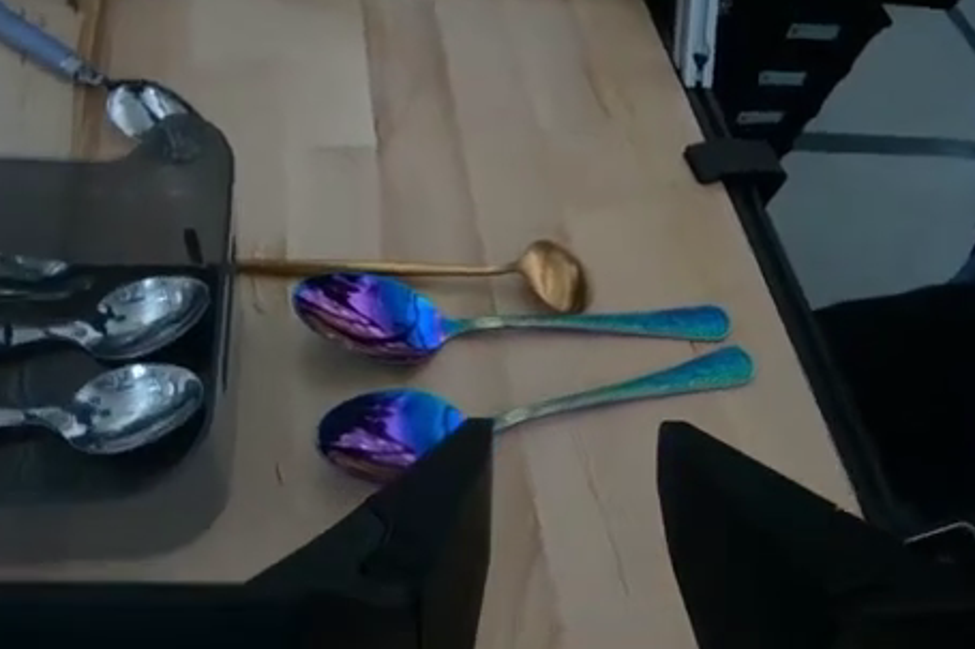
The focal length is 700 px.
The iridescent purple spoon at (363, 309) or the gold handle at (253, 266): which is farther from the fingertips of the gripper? the gold handle
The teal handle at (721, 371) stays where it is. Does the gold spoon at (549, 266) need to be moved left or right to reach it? right
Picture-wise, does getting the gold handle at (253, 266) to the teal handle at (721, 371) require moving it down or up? down
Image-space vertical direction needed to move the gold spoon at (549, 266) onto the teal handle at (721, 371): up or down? down
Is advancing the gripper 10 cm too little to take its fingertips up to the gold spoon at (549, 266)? yes
